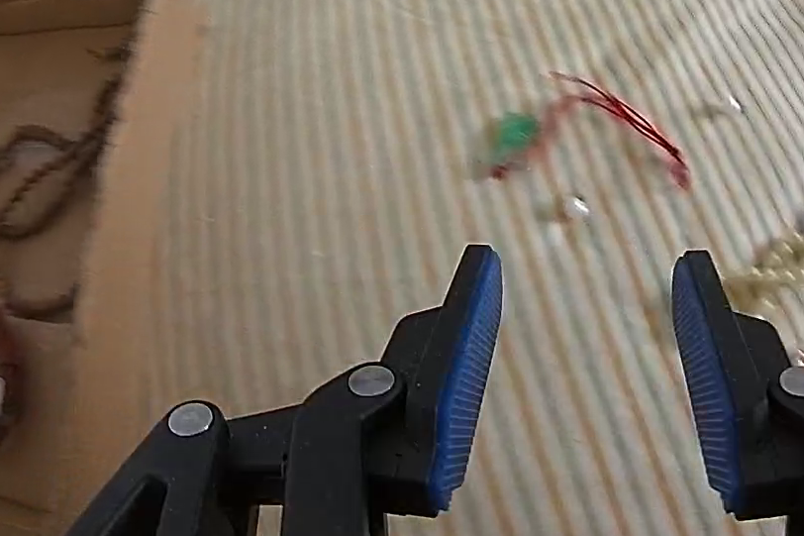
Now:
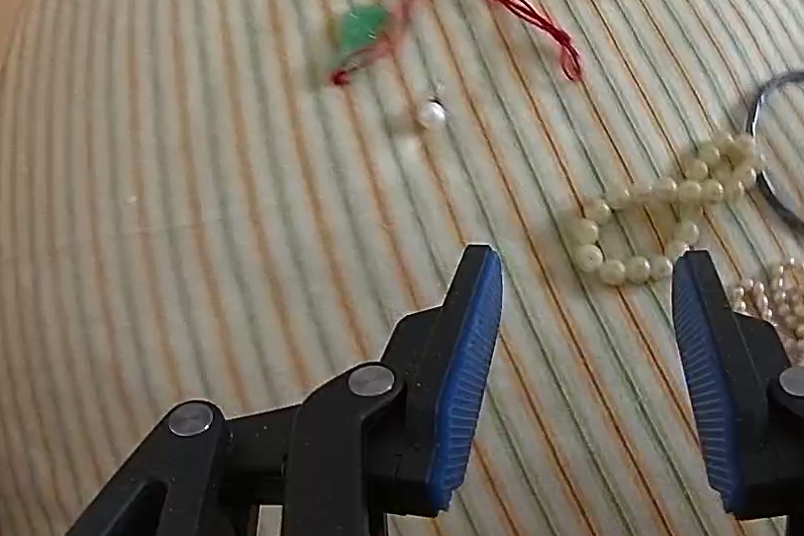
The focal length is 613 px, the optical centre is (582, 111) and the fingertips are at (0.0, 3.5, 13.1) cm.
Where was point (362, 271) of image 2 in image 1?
[519, 328]
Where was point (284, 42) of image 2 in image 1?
[450, 136]
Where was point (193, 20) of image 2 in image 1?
[367, 107]
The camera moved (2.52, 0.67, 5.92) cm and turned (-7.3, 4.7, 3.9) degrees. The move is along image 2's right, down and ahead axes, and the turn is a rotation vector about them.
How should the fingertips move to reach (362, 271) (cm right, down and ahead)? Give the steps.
Match in image 1: (519, 328)
Lens distortion: too large to triangulate
Depth ≈ 16.1 cm
Right of the camera ≈ -6.2 cm
Down from the camera ≈ 4.5 cm
From the fingertips = (right, down, depth) − fingertips = (-6.2, 4.5, 16.1) − (0.0, 3.5, 13.1) = (-6.2, 1.0, 3.0) cm
If I closed now, would that point be between the fingertips? no
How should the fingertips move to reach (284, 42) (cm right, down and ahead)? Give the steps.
Match in image 1: (450, 136)
Lens distortion: too large to triangulate
Depth ≈ 19.2 cm
Right of the camera ≈ -10.2 cm
Down from the camera ≈ -2.4 cm
From the fingertips = (right, down, depth) − fingertips = (-10.2, -2.4, 19.2) − (0.0, 3.5, 13.1) = (-10.2, -5.9, 6.1) cm
If I closed now, would that point be between the fingertips? no
